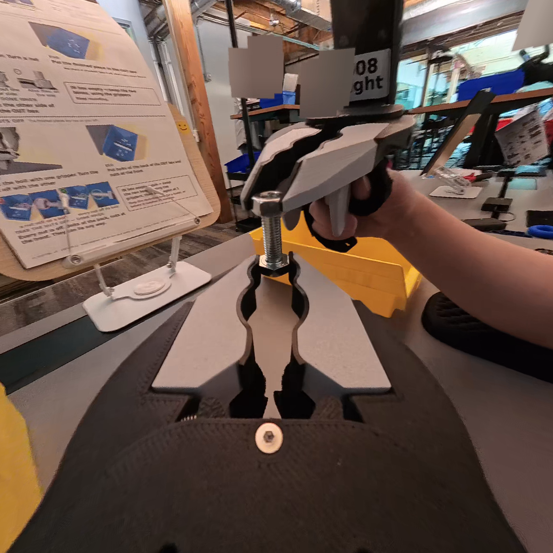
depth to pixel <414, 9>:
4.159 m
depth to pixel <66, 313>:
0.454 m
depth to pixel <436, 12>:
4.329 m
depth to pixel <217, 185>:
3.010 m
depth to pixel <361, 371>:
0.068 m
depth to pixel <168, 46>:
3.680 m
